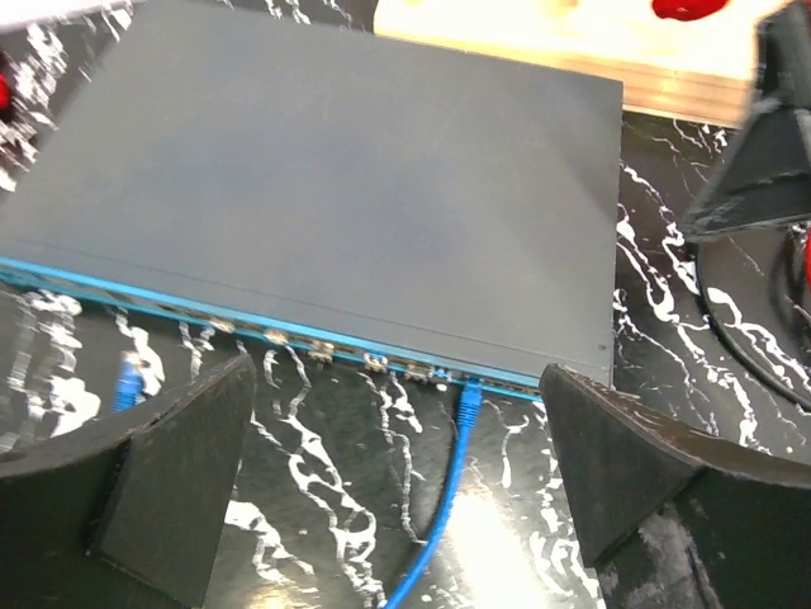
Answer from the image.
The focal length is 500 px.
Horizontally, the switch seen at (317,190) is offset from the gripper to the left.
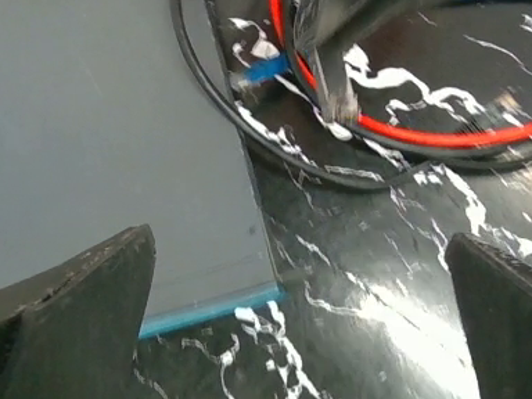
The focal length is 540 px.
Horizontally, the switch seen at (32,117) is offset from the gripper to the left.
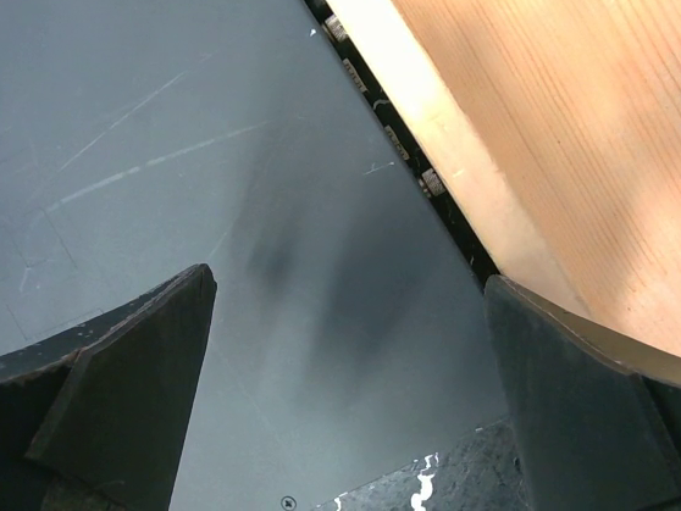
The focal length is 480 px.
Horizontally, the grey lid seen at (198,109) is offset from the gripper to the left.
